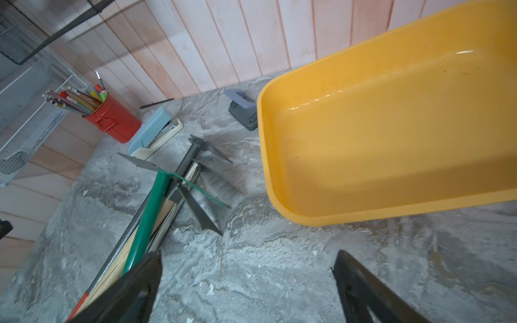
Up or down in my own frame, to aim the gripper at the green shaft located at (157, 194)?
The gripper should go down.
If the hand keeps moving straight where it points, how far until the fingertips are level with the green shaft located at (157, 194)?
Around 0.178 metres to go.
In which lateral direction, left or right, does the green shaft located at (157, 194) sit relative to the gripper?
Left, I think.
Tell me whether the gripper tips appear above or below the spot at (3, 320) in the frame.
In the frame, the gripper tips are above the spot at (3, 320).
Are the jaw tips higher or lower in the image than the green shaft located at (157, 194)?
The jaw tips are lower in the image.
